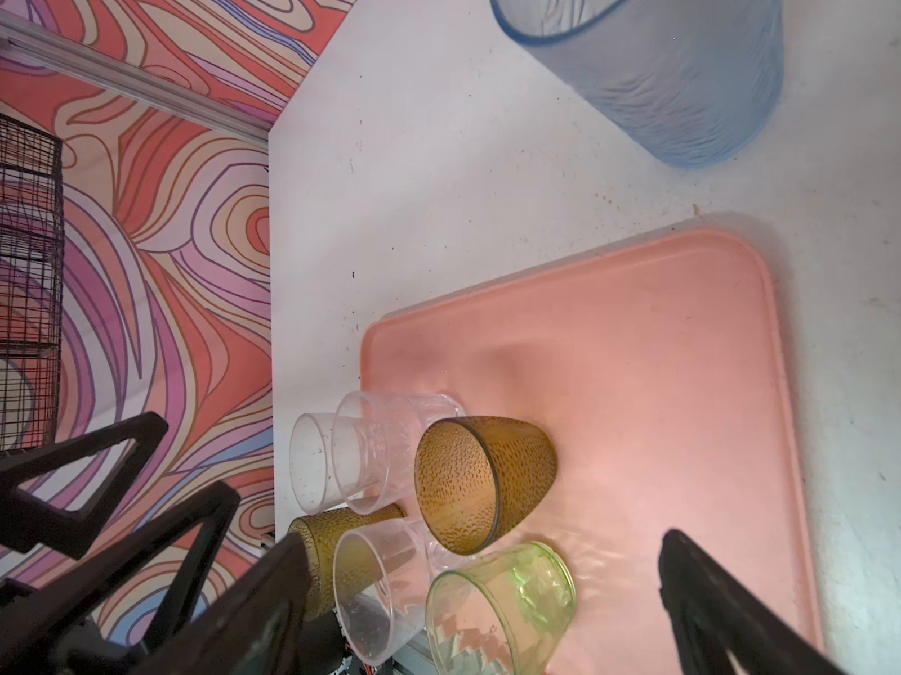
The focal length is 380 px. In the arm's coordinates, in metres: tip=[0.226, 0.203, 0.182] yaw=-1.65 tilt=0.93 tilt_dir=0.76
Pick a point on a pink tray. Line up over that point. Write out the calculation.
Pink tray: at (624, 347)
Where the gripper would land: (680, 453)
Offset right in the picture ≈ -0.029 m
Offset up in the picture ≈ 0.057 m
Picture right, in the arm's axes = (cos(yaw), sin(yaw)) = (cos(-1.65), sin(-1.65)) = (-0.079, -0.997)
Picture up, in the arm's axes = (-sin(yaw), cos(yaw)) = (0.997, -0.079)
Move = offset right × picture right + offset up × picture up = -0.029 × (-0.079, -0.997) + 0.057 × (0.997, -0.079) = (0.059, 0.024) m
New position = tip + move = (0.226, 0.203) + (0.059, 0.024) = (0.285, 0.227) m
Distance to move = √(0.059² + 0.024²) = 0.064 m
Lined up before the move (within 0.02 m)? 0.064 ≥ 0.02, so no
